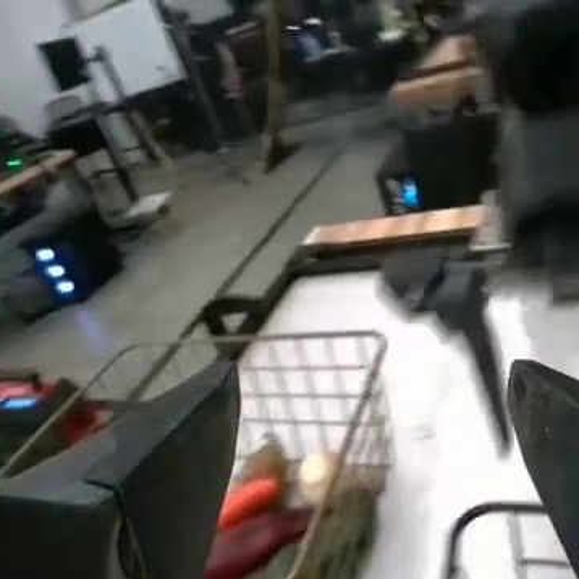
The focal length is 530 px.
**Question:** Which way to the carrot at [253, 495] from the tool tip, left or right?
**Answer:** left

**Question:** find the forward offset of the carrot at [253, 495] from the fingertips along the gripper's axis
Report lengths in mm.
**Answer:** 229

